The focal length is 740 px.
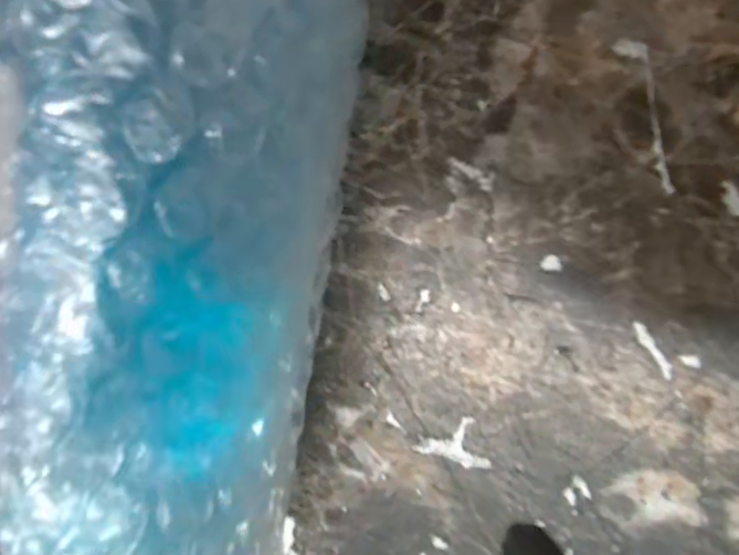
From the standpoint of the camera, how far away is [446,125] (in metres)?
0.134

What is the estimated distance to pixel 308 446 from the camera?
0.553 ft

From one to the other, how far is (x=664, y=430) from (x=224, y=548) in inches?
3.27

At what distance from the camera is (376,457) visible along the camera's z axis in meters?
0.164

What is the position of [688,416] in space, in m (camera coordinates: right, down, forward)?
(0.053, 0.020, 0.143)

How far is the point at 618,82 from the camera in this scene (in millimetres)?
124

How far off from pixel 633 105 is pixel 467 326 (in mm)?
47

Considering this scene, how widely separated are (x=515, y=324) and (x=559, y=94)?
4.0 centimetres

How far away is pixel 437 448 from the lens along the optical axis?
0.159m

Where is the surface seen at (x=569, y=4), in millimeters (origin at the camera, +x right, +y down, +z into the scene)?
(31, -41, 121)

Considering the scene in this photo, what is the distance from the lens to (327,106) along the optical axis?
0.131 meters

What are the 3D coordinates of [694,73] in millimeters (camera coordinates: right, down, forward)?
(49, -30, 121)

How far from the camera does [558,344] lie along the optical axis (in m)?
0.144

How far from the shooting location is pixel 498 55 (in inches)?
5.00

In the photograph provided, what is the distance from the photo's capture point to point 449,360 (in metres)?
0.151
